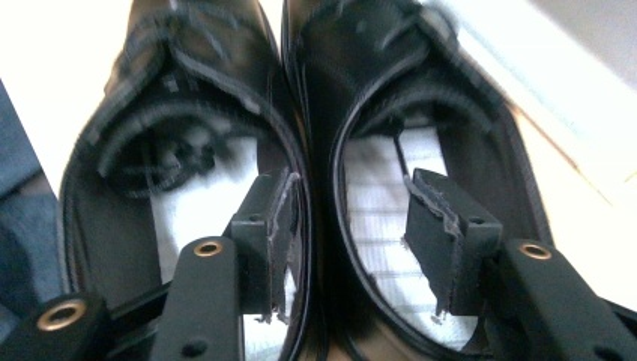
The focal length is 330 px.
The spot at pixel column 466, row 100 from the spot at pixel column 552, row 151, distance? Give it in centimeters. Roughly 15 cm.
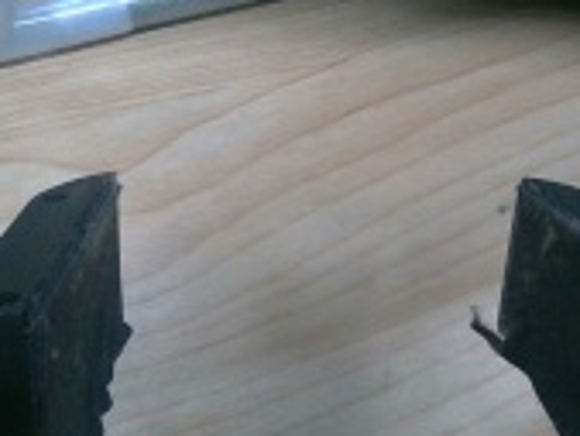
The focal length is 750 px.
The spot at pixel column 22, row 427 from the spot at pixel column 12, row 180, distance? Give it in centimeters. Roughly 9 cm.
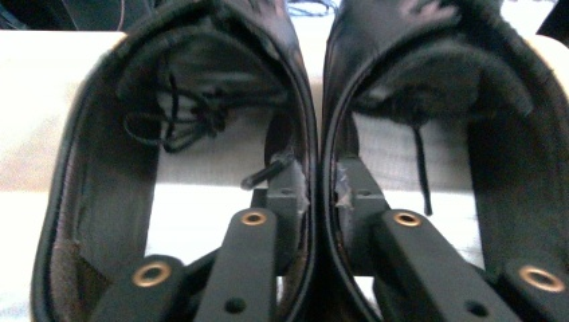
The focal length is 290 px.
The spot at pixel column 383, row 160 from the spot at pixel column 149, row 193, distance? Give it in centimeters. Roughly 16 cm.
